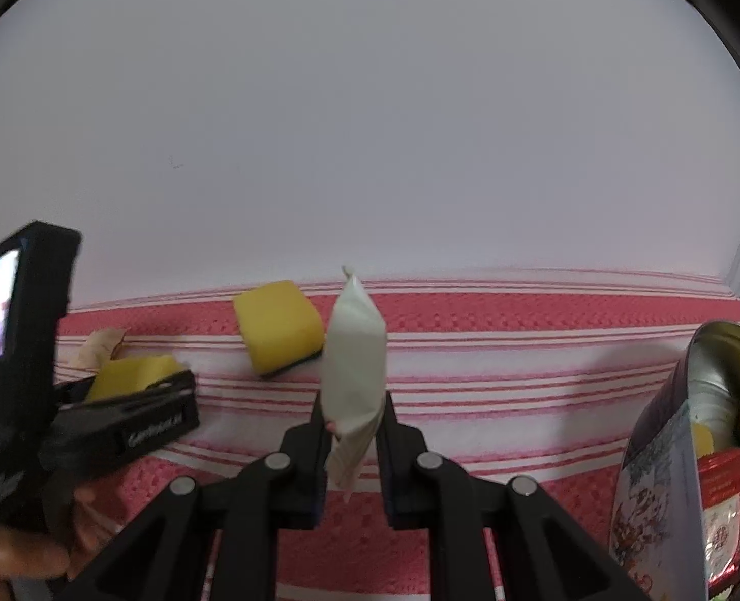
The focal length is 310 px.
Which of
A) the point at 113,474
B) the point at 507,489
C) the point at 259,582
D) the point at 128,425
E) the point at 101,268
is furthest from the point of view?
the point at 101,268

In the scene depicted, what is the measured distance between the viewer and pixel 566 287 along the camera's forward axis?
27.4 cm

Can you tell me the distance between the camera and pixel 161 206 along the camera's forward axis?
0.261 meters

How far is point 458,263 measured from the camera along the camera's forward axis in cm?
30.2

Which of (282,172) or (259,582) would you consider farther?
(282,172)

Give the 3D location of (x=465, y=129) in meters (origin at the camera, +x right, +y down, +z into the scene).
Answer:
(0.082, -0.145, 0.228)

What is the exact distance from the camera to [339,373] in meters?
0.087

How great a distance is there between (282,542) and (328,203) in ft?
0.840

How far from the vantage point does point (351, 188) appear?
261mm

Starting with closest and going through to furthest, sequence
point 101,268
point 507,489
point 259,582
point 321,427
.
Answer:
point 259,582
point 507,489
point 321,427
point 101,268

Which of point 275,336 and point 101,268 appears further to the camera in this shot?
point 101,268

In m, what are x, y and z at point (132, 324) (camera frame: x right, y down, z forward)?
(-0.261, 0.022, 0.272)

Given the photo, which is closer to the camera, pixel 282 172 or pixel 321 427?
pixel 321 427

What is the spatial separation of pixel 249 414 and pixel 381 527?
10.9cm

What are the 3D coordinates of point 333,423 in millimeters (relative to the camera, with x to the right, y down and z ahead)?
(-10, 35, 83)

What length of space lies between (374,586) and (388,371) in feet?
0.443

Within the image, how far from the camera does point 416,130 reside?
0.231 metres

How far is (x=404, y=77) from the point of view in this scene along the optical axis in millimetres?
205

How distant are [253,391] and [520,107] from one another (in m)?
0.312

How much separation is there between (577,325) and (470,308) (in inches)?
3.90

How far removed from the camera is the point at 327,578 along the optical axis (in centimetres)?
9.8

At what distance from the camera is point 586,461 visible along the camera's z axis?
13.2cm

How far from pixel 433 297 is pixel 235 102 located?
24.6cm
